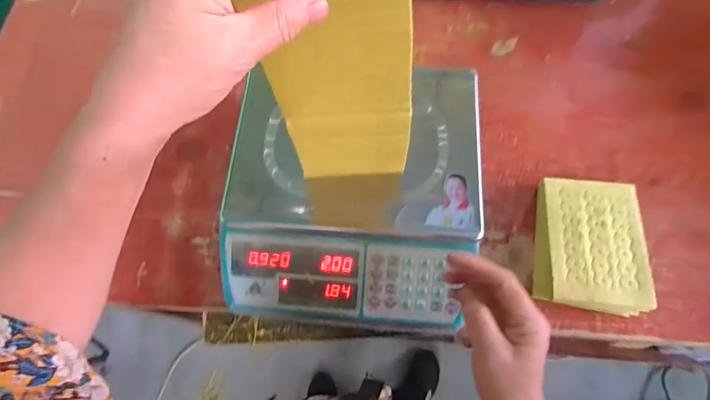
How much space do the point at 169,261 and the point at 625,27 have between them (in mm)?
793

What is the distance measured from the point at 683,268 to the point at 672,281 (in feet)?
0.085

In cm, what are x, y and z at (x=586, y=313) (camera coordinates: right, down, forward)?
(28.8, 14.1, 50.7)

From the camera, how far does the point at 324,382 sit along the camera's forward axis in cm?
123.7

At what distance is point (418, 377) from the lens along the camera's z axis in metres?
1.257

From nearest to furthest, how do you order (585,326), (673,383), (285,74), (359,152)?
1. (285,74)
2. (359,152)
3. (585,326)
4. (673,383)

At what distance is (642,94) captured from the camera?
60.6 centimetres

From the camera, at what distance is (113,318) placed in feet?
4.114

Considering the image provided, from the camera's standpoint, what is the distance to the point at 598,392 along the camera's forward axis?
126.3 centimetres

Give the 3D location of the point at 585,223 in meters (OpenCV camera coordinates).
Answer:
(0.290, 0.029, 0.513)

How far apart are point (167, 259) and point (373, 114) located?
355mm

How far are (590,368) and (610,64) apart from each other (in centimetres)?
103.4

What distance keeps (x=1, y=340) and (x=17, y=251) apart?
0.170ft

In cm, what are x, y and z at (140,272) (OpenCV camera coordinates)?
(-28.2, 9.6, 53.6)

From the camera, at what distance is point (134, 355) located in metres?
1.277

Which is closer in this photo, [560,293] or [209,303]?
[560,293]

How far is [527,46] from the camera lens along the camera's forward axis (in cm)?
66.3

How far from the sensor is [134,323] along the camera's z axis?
1.286 meters

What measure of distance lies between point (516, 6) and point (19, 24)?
84.2 centimetres

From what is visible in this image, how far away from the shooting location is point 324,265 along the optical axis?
47.7 centimetres

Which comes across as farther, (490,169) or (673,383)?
(673,383)

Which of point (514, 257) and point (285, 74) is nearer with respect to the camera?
point (285, 74)

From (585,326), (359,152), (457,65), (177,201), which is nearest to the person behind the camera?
(359,152)
